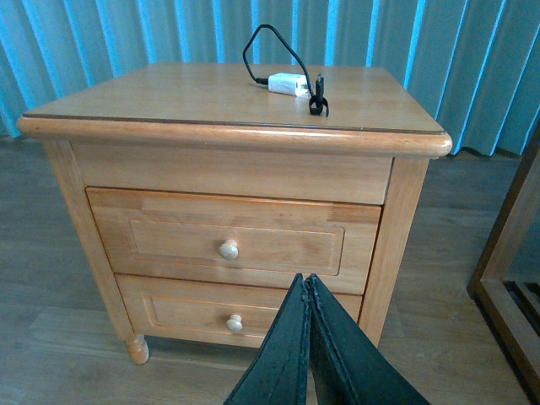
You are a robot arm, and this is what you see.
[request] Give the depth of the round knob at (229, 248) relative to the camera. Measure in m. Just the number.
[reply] 0.430
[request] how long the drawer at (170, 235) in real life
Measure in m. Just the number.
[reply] 0.370
